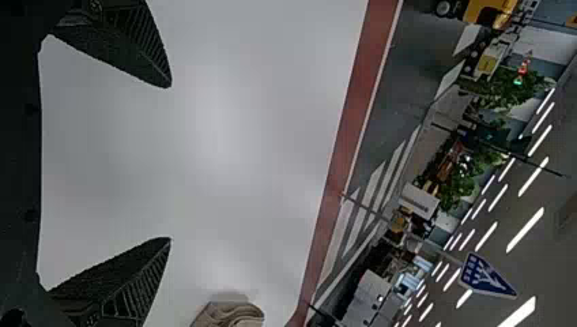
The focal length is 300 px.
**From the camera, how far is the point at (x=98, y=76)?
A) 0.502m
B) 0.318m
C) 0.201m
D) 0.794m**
C) 0.201m

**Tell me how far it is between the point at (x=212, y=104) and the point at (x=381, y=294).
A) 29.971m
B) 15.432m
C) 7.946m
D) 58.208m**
C) 7.946m

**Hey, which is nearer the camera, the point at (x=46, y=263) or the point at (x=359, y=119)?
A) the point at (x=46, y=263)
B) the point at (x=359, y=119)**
A) the point at (x=46, y=263)

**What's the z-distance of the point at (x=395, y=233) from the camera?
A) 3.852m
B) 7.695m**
B) 7.695m

